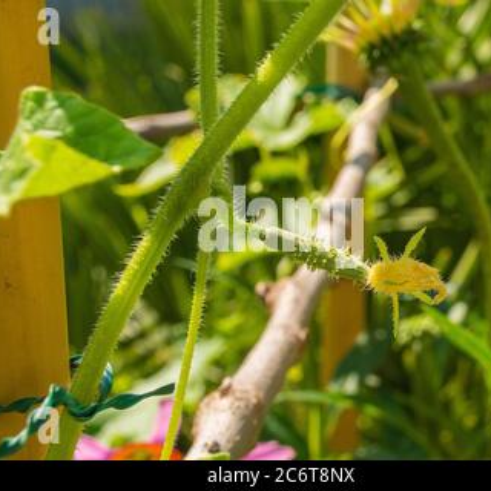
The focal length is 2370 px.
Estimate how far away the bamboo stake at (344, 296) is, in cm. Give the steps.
Edge pixels: (346, 50), (341, 452)
Actual span ~ 15.0 cm
Apparent span = sqrt((346 - 341)**2 + (452 - 50)**2) = 402 px
Depth = focal length * actual span / apparent span = 2370 * 15.0 / 402 = 88.4 cm
